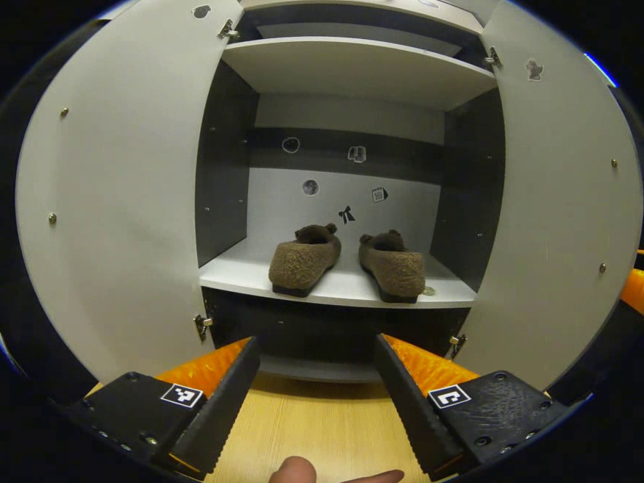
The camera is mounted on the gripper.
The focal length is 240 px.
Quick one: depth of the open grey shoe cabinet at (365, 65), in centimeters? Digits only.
32.3

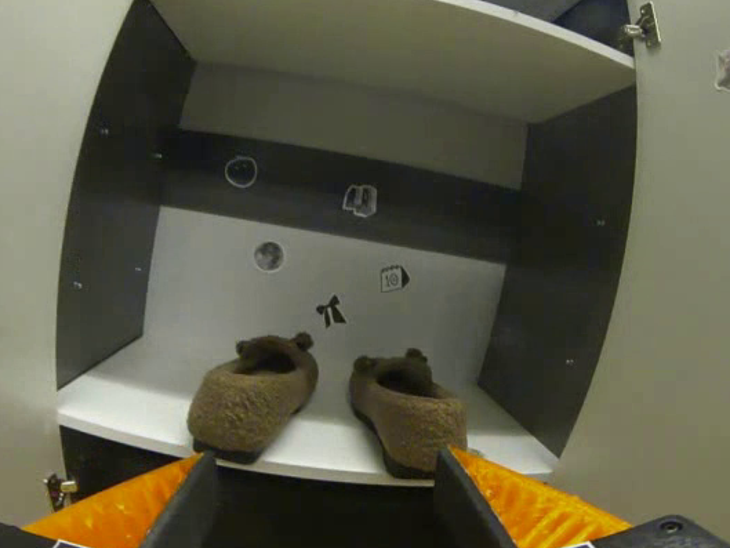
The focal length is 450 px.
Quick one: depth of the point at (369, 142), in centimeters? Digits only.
59.1

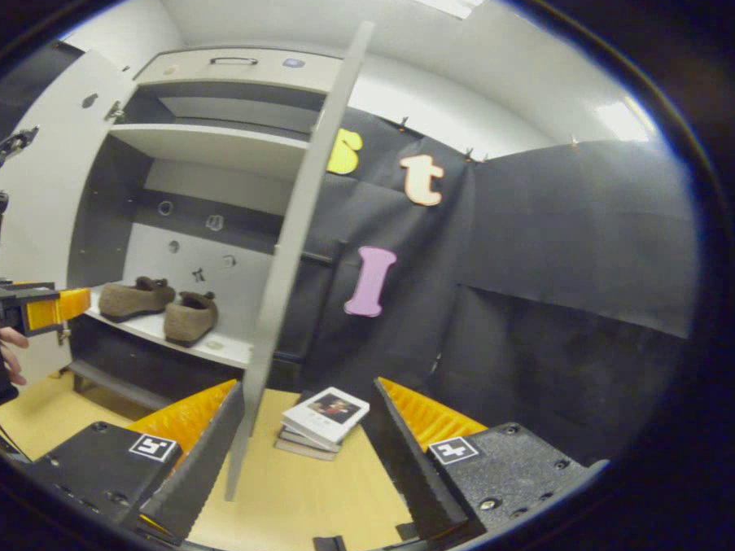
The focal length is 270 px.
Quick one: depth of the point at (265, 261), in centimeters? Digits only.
64.4

